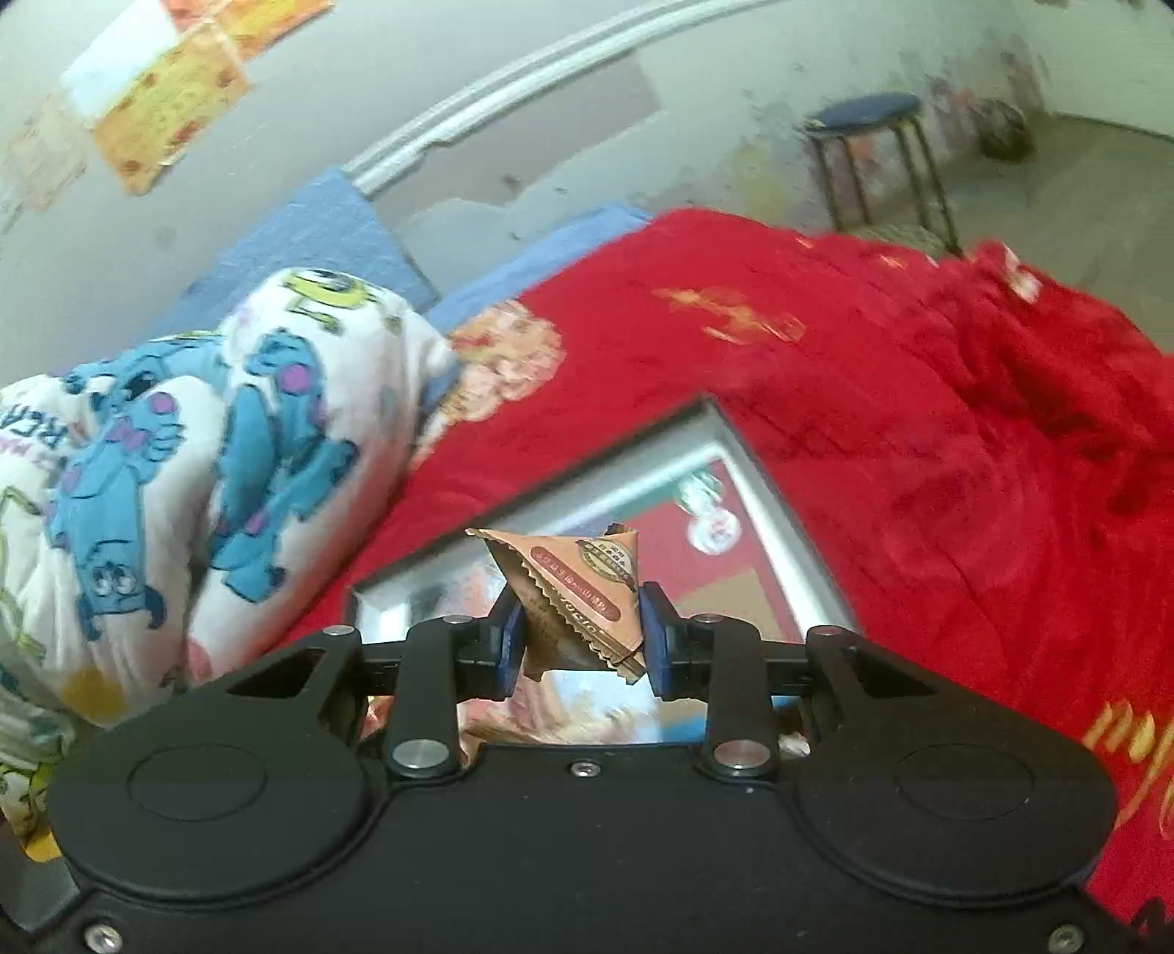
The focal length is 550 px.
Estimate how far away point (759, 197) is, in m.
1.30
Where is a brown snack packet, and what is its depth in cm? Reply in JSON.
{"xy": [572, 584], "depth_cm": 12.6}
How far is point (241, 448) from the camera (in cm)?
45.6
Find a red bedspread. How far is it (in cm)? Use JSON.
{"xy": [963, 428], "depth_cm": 27.3}
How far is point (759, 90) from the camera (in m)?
1.16
